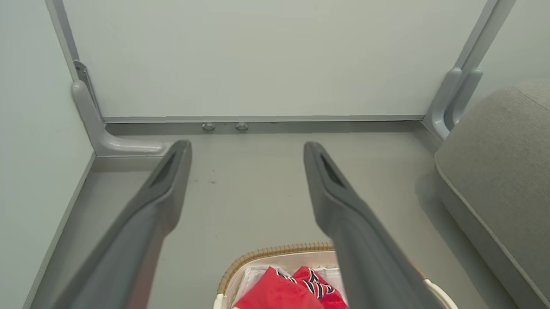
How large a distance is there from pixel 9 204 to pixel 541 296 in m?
0.787

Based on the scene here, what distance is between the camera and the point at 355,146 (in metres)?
0.860

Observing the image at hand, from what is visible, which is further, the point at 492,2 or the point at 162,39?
the point at 492,2

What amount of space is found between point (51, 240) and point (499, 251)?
30.46 inches

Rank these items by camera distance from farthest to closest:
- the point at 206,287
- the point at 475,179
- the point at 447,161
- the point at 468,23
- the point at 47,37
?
the point at 468,23
the point at 447,161
the point at 475,179
the point at 206,287
the point at 47,37

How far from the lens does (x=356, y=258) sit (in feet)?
0.235

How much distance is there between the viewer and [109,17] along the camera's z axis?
522 millimetres

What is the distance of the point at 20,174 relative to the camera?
0.345 m

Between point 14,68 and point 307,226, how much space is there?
59.3 centimetres

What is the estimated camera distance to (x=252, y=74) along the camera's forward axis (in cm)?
68.5

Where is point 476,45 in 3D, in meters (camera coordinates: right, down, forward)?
(0.527, -0.287, 0.758)

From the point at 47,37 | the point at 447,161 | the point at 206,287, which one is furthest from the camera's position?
the point at 447,161

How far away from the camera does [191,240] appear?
1.860 feet

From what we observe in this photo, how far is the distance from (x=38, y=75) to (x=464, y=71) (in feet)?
3.252

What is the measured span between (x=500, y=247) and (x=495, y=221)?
45mm

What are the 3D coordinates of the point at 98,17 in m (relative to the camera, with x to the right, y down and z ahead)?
(-0.367, -0.287, 0.516)

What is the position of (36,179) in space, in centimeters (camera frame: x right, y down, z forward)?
(-36.5, 4.0, 38.3)

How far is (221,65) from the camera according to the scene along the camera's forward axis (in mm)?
650

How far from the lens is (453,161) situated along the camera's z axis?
0.614 meters

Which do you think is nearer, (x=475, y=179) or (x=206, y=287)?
(x=206, y=287)

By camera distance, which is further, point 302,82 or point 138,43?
point 302,82

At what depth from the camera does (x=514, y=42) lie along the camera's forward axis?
30.32 inches

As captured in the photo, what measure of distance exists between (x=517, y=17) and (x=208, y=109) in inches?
32.17
